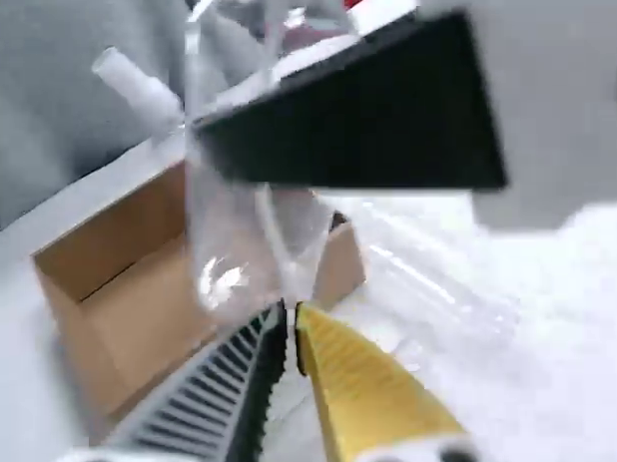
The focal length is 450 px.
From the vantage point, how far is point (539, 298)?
0.231 meters

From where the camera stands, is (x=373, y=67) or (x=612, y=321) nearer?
(x=373, y=67)

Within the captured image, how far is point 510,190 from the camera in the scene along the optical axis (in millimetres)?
66

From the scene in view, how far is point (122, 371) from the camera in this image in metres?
0.258

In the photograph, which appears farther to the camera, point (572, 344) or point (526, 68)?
point (572, 344)

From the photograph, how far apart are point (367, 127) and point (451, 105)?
0.49 inches

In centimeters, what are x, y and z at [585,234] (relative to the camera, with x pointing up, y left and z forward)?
(-0.2, -15.0, 24.9)

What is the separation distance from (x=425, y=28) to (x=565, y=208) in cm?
3.2

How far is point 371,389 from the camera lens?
9.3 centimetres

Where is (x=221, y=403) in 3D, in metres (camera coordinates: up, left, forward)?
(-0.033, 0.017, 0.087)

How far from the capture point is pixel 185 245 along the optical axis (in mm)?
308

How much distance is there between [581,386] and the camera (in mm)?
204

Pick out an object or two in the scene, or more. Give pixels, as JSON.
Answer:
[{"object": "held bottle", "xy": [248, 240]}]

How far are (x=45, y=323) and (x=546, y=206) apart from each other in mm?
305

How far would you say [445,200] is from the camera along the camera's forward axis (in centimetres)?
27.6

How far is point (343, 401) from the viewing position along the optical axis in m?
0.091

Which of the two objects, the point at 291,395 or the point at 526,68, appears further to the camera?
the point at 291,395

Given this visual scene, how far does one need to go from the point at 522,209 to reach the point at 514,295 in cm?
18.6
